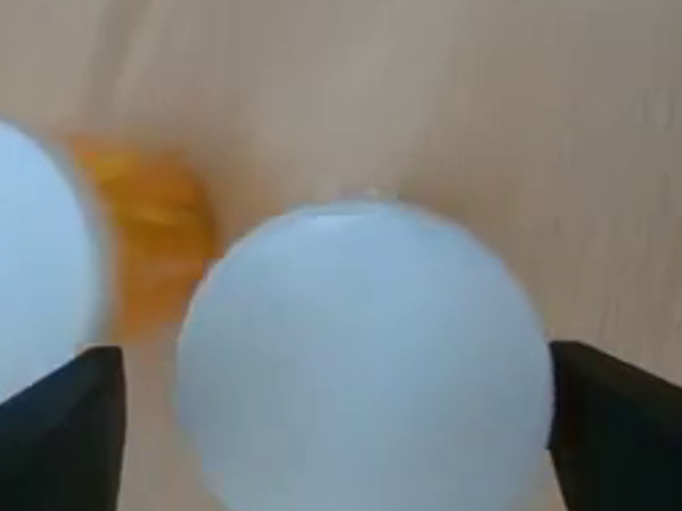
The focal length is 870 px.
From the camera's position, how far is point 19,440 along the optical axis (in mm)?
75

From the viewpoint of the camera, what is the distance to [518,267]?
16.2cm

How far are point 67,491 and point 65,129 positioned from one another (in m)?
0.106

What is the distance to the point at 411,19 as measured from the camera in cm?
15.9

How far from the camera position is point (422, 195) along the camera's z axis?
6.40 inches

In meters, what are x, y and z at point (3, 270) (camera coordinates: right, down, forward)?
(-0.043, 0.002, 0.107)

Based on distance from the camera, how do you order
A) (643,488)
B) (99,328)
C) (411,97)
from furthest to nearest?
(411,97) → (99,328) → (643,488)

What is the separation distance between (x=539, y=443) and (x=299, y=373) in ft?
0.088

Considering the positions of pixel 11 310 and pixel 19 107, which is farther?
pixel 19 107

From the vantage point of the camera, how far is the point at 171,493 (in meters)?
0.177

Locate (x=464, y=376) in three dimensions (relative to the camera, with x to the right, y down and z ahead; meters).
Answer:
(0.013, 0.013, 0.093)

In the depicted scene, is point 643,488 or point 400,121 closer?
point 643,488

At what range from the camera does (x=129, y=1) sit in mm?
166

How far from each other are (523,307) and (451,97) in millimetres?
73

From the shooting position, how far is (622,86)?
0.156 meters

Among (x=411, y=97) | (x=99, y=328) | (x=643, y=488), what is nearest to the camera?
(x=643, y=488)

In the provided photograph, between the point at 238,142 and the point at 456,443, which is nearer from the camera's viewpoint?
the point at 456,443

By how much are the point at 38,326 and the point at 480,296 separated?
5.5 centimetres

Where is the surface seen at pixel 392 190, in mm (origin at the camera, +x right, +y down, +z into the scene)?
(9, -12, 163)

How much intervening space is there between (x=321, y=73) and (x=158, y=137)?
1.36 inches

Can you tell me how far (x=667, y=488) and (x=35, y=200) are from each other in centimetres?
7.7

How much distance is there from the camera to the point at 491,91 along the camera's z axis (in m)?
0.159

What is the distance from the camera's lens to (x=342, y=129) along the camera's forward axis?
0.163 meters
